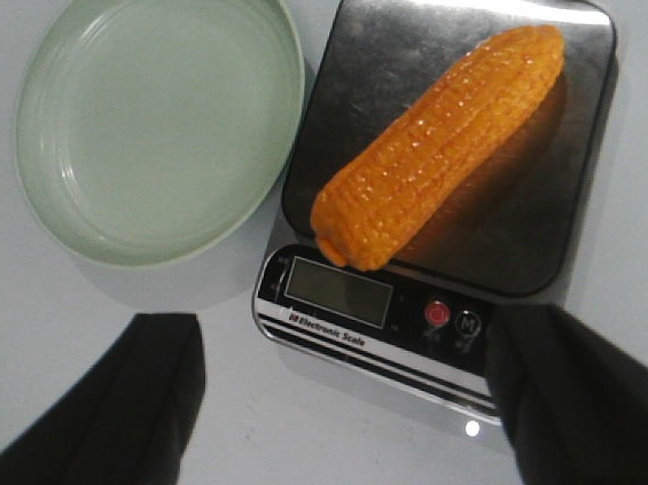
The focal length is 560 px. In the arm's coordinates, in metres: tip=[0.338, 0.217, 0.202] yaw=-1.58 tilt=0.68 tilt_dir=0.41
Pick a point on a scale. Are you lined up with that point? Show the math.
Scale: at (406, 323)
Spot straight below the gripper: (455, 344)
Offset right in the picture ~ -0.022 m
Offset up in the picture ~ 0.010 m
Picture right, in the arm's axes = (cos(yaw), sin(yaw)) = (cos(-1.58), sin(-1.58)) = (-0.009, -1.000)
Picture up, in the arm's axes = (-sin(yaw), cos(yaw)) = (1.000, -0.009)
Move = offset right * picture right + offset up * picture up = -0.022 * (-0.009, -1.000) + 0.010 * (1.000, -0.009) = (0.010, 0.022) m
Target = tip + move = (0.338, 0.217) + (0.010, 0.022) = (0.348, 0.239) m
Distance to move = sqrt(0.010**2 + 0.022**2) = 0.024 m
Lined up (within 0.02 m)? 0.024 >= 0.02, so no
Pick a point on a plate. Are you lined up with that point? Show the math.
Plate: at (161, 100)
Spot straight below the gripper: (455, 344)
Offset right in the picture ~ -0.174 m
Offset up in the picture ~ 0.153 m
Picture right, in the arm's axes = (cos(yaw), sin(yaw)) = (cos(-1.58), sin(-1.58)) = (-0.009, -1.000)
Picture up, in the arm's axes = (-sin(yaw), cos(yaw)) = (1.000, -0.009)
Move = offset right * picture right + offset up * picture up = -0.174 * (-0.009, -1.000) + 0.153 * (1.000, -0.009) = (0.155, 0.173) m
Target = tip + move = (0.338, 0.217) + (0.155, 0.173) = (0.493, 0.390) m
Distance to move = sqrt(0.155**2 + 0.173**2) = 0.232 m
Lined up (within 0.02 m)? 0.232 >= 0.02, so no
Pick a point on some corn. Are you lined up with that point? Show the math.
Corn: at (375, 204)
Spot straight below the gripper: (455, 344)
Offset right in the picture ~ -0.021 m
Offset up in the picture ~ 0.057 m
Picture right, in the arm's axes = (cos(yaw), sin(yaw)) = (cos(-1.58), sin(-1.58)) = (-0.009, -1.000)
Picture up, in the arm's axes = (-sin(yaw), cos(yaw)) = (1.000, -0.009)
Move = offset right * picture right + offset up * picture up = -0.021 * (-0.009, -1.000) + 0.057 * (1.000, -0.009) = (0.057, 0.020) m
Target = tip + move = (0.338, 0.217) + (0.057, 0.020) = (0.395, 0.237) m
Distance to move = sqrt(0.057**2 + 0.020**2) = 0.060 m
Lined up (within 0.02 m)? 0.060 >= 0.02, so no
